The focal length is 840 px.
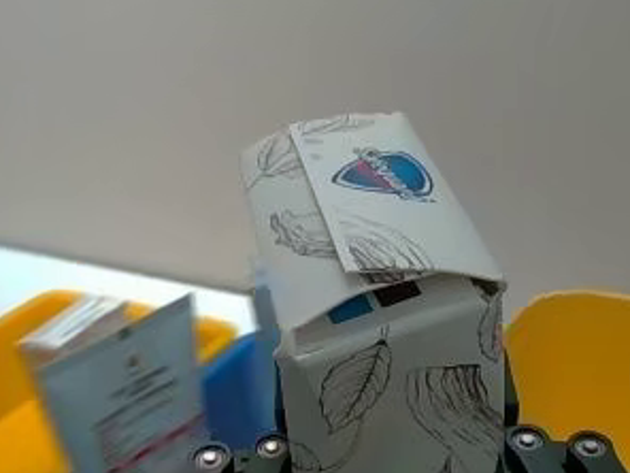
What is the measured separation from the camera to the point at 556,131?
0.53 m

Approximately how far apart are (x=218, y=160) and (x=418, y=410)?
0.57m

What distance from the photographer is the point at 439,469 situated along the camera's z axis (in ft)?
0.46

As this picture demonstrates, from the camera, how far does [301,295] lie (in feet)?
0.44

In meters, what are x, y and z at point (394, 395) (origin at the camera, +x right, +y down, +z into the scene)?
(0.013, 0.026, 0.133)

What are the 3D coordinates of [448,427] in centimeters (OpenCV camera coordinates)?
(2.2, 3.2, 13.8)

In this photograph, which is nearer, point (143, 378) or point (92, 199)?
point (143, 378)

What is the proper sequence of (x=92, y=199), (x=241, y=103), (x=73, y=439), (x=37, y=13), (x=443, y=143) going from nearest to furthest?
1. (x=73, y=439)
2. (x=443, y=143)
3. (x=241, y=103)
4. (x=37, y=13)
5. (x=92, y=199)

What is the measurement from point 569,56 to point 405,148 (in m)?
0.39

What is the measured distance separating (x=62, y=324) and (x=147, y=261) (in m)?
0.30

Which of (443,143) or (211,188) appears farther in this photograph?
(211,188)

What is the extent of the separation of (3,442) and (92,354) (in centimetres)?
30.6

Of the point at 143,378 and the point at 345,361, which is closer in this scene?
the point at 345,361

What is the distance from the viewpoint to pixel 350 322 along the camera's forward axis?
13.0cm

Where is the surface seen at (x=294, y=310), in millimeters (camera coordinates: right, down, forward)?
(-3, 12, 131)

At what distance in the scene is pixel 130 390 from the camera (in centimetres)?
33.9

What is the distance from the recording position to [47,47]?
0.74 metres

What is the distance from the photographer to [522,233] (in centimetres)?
57.6

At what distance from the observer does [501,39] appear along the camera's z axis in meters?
0.52

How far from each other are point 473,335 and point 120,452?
0.802 ft

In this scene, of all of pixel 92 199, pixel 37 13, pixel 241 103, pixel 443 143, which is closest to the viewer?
pixel 443 143

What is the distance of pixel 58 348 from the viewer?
1.595 ft

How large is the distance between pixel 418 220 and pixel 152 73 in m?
0.58
